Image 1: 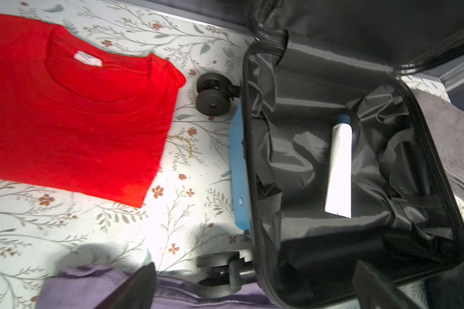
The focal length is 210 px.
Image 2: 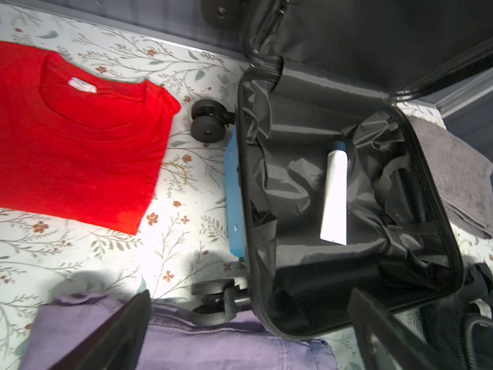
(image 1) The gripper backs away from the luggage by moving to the left.
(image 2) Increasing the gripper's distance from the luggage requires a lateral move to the left.
